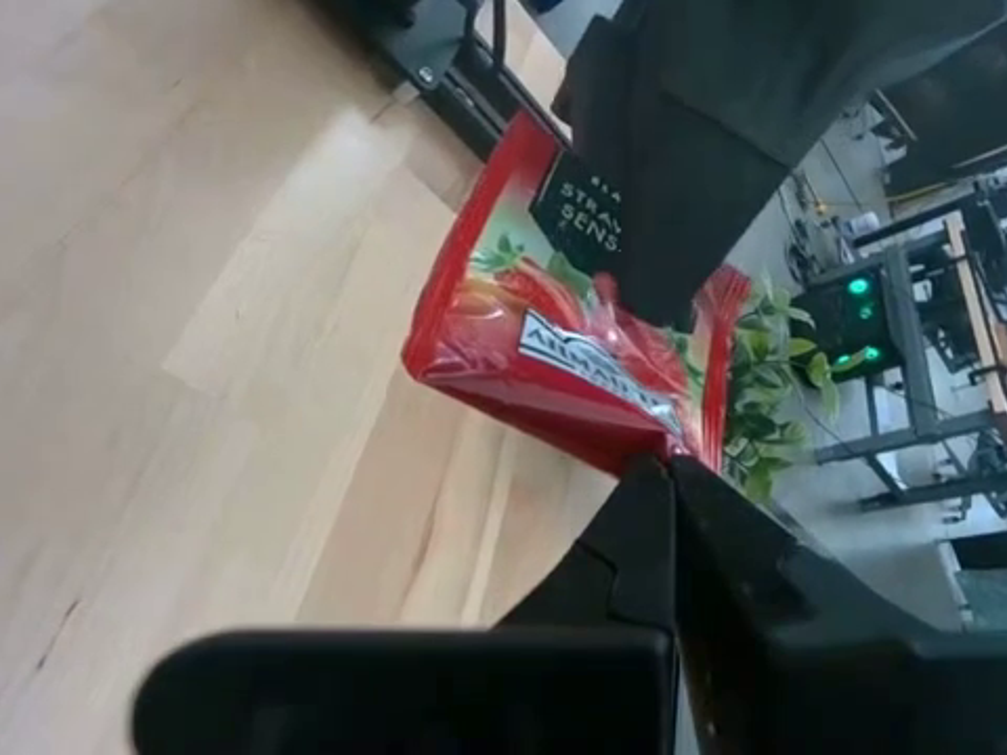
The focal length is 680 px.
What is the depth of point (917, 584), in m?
3.755
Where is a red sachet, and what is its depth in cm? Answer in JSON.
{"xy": [529, 344], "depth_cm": 11.2}
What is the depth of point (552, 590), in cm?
6.5
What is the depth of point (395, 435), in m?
0.341
